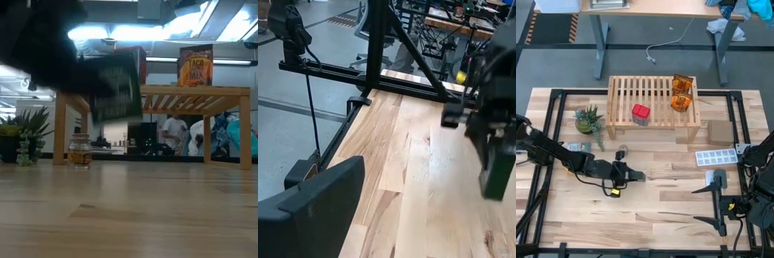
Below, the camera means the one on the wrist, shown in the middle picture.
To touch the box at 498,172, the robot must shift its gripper 9.5 cm right, 11.5 cm down and 18.2 cm forward.
